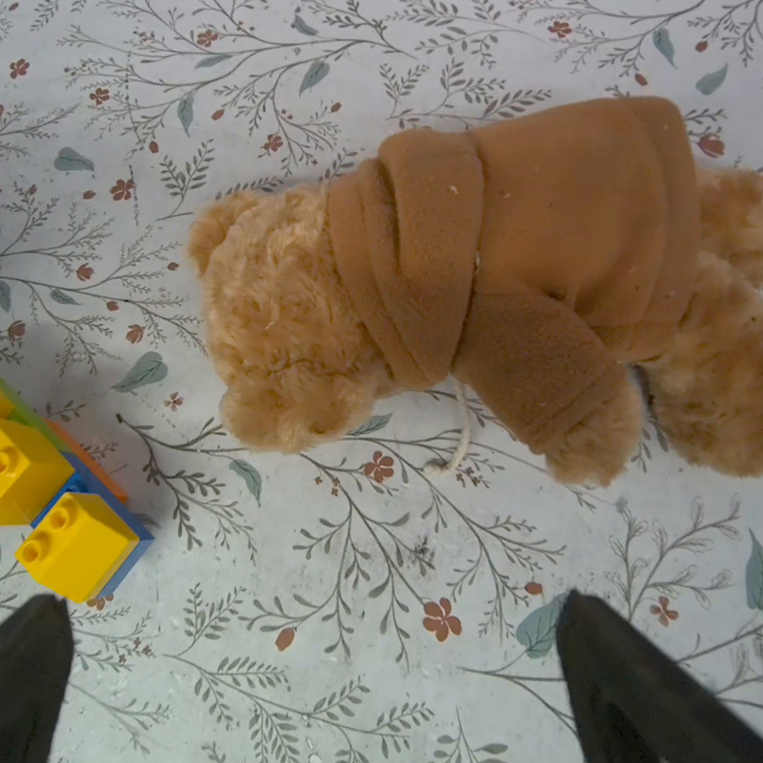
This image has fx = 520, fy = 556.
Prompt: Cutting the print down the middle and keeping only the right piece, would you still have most of the brown plush bear?
(A) no (B) yes
Response: B

Prompt: A curtain drawn across the picture starting from the left side would cover which first, the brown plush bear or the yellow lego brick at 3,473?
(A) the yellow lego brick (B) the brown plush bear
Response: A

Prompt: If this image were a map with north pointing up, which of the brown plush bear or the yellow lego brick at 3,473 would lie further north?
(A) the brown plush bear (B) the yellow lego brick
Response: A

Prompt: If the yellow lego brick at 3,473 switched sides relative to the gripper, would it end up on the camera's right?
(A) yes (B) no
Response: A

Prompt: Measuring in pixels up from the bottom edge of the photo, is the brown plush bear at a lesser height than the yellow lego brick at 3,473?
(A) yes (B) no
Response: B

